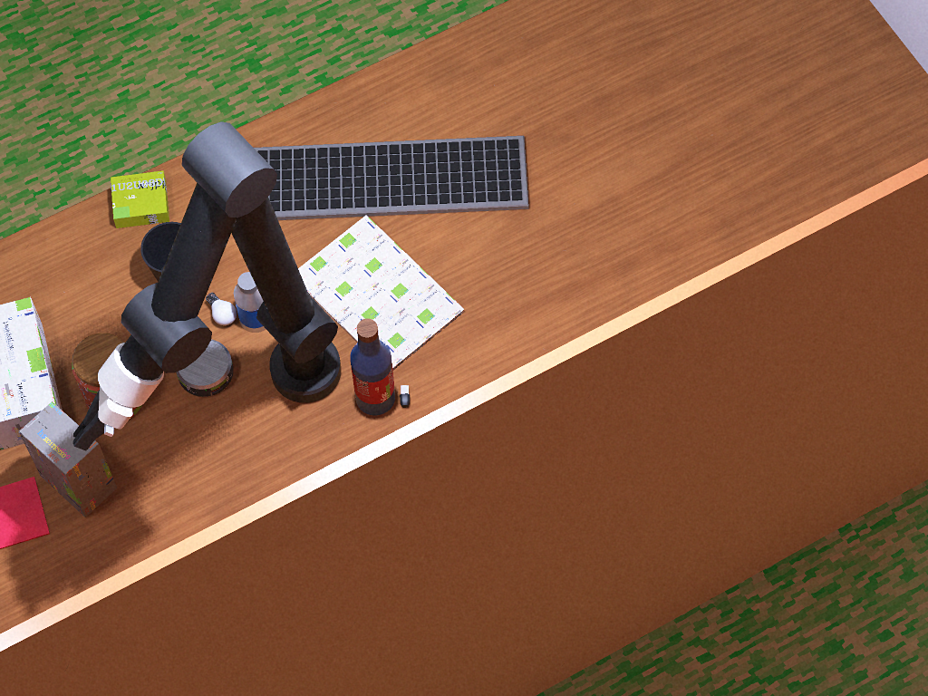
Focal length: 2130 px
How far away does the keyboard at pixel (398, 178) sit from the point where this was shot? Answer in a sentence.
Seen from the camera, the keyboard at pixel (398, 178) lies at a depth of 335 centimeters.
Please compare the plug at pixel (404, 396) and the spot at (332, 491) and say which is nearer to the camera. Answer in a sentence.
Of the two, the plug at pixel (404, 396) and the spot at (332, 491), the one nearest the camera is the spot at (332, 491).
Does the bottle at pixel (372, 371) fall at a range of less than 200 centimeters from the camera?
nope
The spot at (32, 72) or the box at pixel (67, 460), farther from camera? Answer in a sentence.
Of the spot at (32, 72) and the box at pixel (67, 460), the one farther from the camera is the spot at (32, 72).
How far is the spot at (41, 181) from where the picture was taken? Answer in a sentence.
By my estimate, the spot at (41, 181) is 446 centimeters from the camera.
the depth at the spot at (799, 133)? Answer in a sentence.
The range from the camera to the spot at (799, 133) is 340 centimeters.
